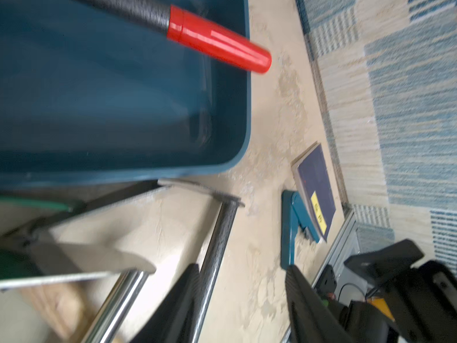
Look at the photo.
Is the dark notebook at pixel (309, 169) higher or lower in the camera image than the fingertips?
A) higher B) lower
A)
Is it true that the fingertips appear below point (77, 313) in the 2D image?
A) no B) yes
A)
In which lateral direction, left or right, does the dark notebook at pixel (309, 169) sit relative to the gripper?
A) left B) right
B)
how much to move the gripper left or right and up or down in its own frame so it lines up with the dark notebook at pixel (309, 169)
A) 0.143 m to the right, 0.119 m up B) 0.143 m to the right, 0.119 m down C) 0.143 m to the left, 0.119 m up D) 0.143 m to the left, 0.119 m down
B)
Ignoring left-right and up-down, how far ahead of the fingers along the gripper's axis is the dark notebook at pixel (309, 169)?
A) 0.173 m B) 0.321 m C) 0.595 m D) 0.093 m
B)
